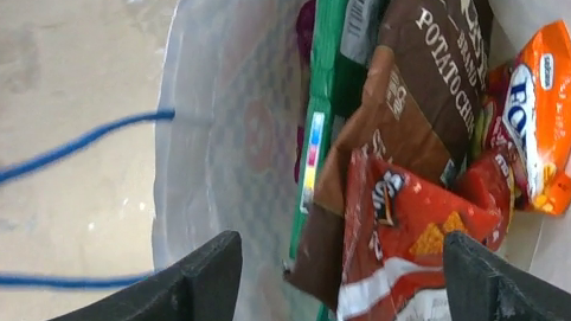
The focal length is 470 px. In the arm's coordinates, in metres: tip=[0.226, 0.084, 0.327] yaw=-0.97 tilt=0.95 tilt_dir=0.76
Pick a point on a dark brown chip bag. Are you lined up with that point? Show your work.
Dark brown chip bag: pixel (427, 79)
Spot straight below the gripper: (391, 226)
Error right in the image ≈ 0.020 m
Error up in the image ≈ 0.093 m
Image right, in the arm's axes = (cos(yaw), sin(yaw)) = (cos(-0.97), sin(-0.97)) = (0.565, -0.825)
Image up, in the arm's axes = (-sin(yaw), cos(yaw)) = (0.825, 0.565)
Move = error right × image right + error up × image up = 0.020 × (0.565, -0.825) + 0.093 × (0.825, 0.565) = (0.088, 0.036) m
New position = tip + move = (0.226, 0.084) + (0.088, 0.036) = (0.314, 0.120) m
Distance to move = √(0.088² + 0.036²) = 0.095 m
Lined up (within 0.02 m)? 0.095 ≥ 0.02, so no
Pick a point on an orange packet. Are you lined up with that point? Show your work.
Orange packet: pixel (541, 109)
Spot straight below the gripper: (391, 226)
Error right in the image ≈ 0.096 m
Error up in the image ≈ 0.078 m
Image right, in the arm's axes = (cos(yaw), sin(yaw)) = (cos(-0.97), sin(-0.97)) = (0.565, -0.825)
Image up, in the arm's axes = (-sin(yaw), cos(yaw)) = (0.825, 0.565)
Move = error right × image right + error up × image up = 0.096 × (0.565, -0.825) + 0.078 × (0.825, 0.565) = (0.119, -0.035) m
New position = tip + move = (0.226, 0.084) + (0.119, -0.035) = (0.345, 0.049) m
Distance to move = √(0.119² + (-0.035)²) = 0.124 m
Lined up (within 0.02 m)? 0.124 ≥ 0.02, so no
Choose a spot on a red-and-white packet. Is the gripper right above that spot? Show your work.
Red-and-white packet: pixel (399, 281)
Spot straight below the gripper: (391, 226)
Error right in the image ≈ 0.001 m
Error up in the image ≈ -0.035 m
Image right, in the arm's axes = (cos(yaw), sin(yaw)) = (cos(-0.97), sin(-0.97)) = (0.565, -0.825)
Image up, in the arm's axes = (-sin(yaw), cos(yaw)) = (0.825, 0.565)
Move = error right × image right + error up × image up = 0.001 × (0.565, -0.825) + (-0.035) × (0.825, 0.565) = (-0.028, -0.021) m
New position = tip + move = (0.226, 0.084) + (-0.028, -0.021) = (0.198, 0.063) m
Distance to move = √((-0.028)² + (-0.021)²) = 0.035 m
Lined up (within 0.02 m)? 0.035 ≥ 0.02, so no
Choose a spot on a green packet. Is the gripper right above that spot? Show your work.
Green packet: pixel (340, 8)
Spot straight below the gripper: (391, 226)
Error right in the image ≈ -0.023 m
Error up in the image ≈ 0.119 m
Image right, in the arm's axes = (cos(yaw), sin(yaw)) = (cos(-0.97), sin(-0.97)) = (0.565, -0.825)
Image up, in the arm's axes = (-sin(yaw), cos(yaw)) = (0.825, 0.565)
Move = error right × image right + error up × image up = -0.023 × (0.565, -0.825) + 0.119 × (0.825, 0.565) = (0.085, 0.086) m
New position = tip + move = (0.226, 0.084) + (0.085, 0.086) = (0.311, 0.170) m
Distance to move = √(0.085² + 0.086²) = 0.121 m
Lined up (within 0.02 m)? 0.121 ≥ 0.02, so no
